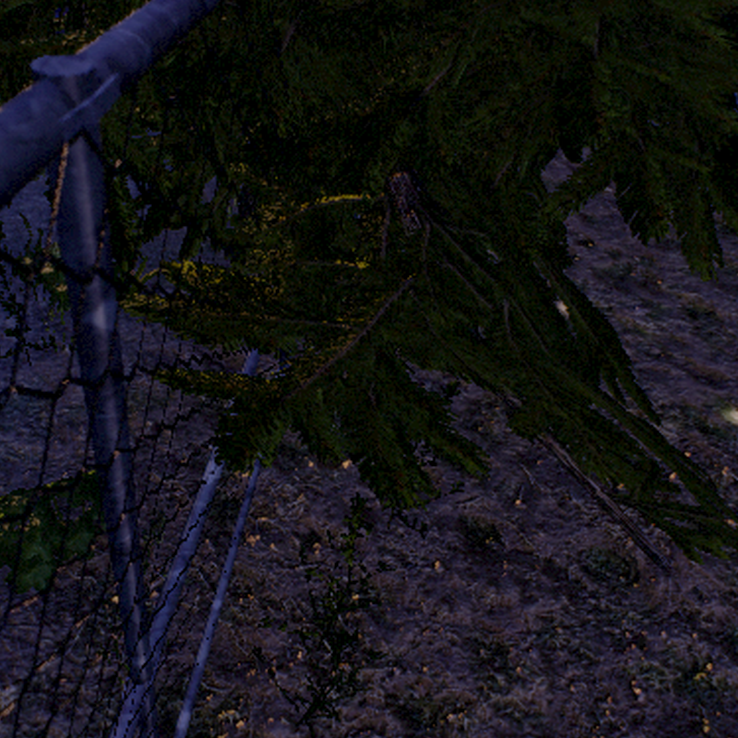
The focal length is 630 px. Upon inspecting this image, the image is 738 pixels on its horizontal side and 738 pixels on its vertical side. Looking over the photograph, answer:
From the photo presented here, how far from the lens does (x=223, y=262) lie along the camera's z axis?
3877mm

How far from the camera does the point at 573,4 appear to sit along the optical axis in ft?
5.67

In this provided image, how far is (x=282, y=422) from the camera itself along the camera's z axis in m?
0.92

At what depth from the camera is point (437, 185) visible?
1611 mm

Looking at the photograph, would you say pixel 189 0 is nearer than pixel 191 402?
Yes

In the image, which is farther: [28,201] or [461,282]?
[28,201]

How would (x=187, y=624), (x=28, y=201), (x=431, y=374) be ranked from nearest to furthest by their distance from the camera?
1. (x=187, y=624)
2. (x=431, y=374)
3. (x=28, y=201)

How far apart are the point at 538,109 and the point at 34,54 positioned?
1.29m

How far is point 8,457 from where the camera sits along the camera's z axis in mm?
2632

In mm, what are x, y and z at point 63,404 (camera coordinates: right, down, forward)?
(-1505, 175, 2893)

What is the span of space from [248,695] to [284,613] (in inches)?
13.6

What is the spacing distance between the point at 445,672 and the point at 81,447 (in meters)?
1.84

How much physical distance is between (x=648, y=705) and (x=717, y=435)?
5.81 feet

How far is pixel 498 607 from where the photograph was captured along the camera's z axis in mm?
2652

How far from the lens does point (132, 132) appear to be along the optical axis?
2.17 metres

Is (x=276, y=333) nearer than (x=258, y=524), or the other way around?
(x=276, y=333)

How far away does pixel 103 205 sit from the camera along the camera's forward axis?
477 mm

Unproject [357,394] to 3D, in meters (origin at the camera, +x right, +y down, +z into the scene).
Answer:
(-0.03, 0.04, 1.04)

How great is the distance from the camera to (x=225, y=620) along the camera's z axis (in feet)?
7.63

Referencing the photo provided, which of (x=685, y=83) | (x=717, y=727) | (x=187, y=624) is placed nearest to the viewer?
(x=685, y=83)

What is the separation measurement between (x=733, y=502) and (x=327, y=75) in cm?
292

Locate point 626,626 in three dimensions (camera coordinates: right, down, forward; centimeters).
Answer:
(103, 107, 272)

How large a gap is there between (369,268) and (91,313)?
2.82 feet
